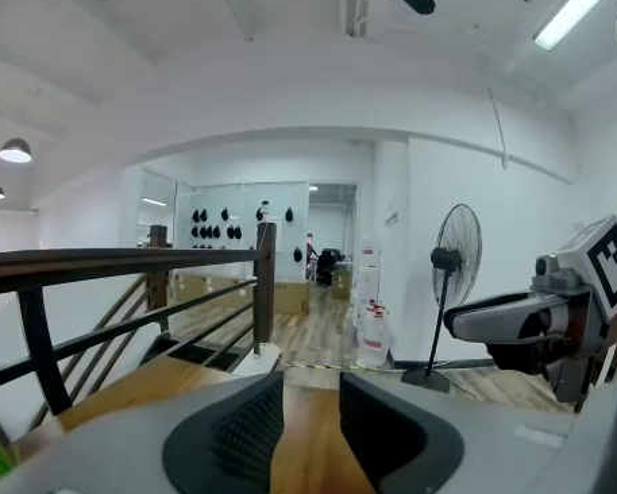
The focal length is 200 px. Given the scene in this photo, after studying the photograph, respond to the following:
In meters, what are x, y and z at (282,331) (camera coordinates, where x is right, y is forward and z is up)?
(-0.334, 2.442, -1.077)

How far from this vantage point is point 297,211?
12.156 feet

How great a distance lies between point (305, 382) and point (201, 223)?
3.67 metres

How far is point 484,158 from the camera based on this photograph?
1.52 m

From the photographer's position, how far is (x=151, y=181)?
9.990 ft

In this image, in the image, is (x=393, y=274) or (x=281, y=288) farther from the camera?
(x=281, y=288)

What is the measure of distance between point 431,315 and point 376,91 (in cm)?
209.9

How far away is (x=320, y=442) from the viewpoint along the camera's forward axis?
229mm

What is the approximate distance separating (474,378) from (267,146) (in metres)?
4.56

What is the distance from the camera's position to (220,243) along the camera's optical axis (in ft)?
12.57

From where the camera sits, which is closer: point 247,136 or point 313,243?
point 247,136

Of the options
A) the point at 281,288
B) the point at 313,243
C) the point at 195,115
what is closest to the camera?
the point at 195,115

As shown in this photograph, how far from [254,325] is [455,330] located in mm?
1612

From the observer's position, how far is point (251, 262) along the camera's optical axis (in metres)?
3.62

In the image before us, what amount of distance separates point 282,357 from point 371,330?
2.961 ft

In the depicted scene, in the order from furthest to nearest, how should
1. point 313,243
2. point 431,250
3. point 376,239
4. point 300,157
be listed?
1. point 313,243
2. point 300,157
3. point 376,239
4. point 431,250

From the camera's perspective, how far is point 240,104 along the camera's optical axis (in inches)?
71.58

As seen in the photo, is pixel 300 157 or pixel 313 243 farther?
pixel 313 243

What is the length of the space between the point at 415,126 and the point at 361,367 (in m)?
2.25

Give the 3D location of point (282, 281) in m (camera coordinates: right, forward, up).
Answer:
(-0.424, 3.287, -0.562)

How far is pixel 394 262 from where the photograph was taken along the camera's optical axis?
1.97 m

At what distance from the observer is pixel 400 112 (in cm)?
160.9

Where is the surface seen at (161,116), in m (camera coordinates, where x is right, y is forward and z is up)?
(-1.736, 1.962, 1.615)
